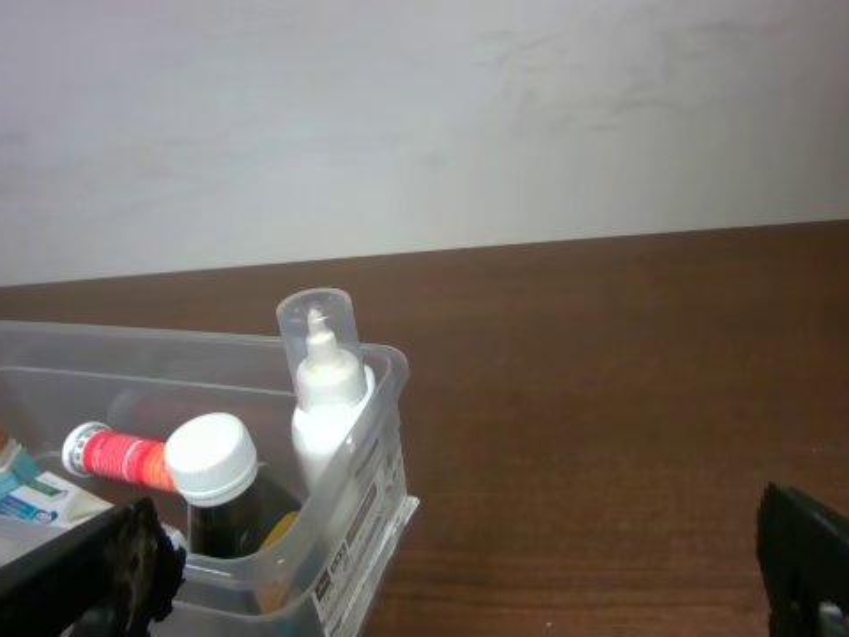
The image puts the white bottle at (x=333, y=379) at a depth of 0.226 metres.
The off-center distance of the white bottle at (x=333, y=379) from the gripper centerline is 0.042 metres left.
The along-axis distance from the fingertips to the dark bottle at (x=239, y=503) works out to 0.087 metres.
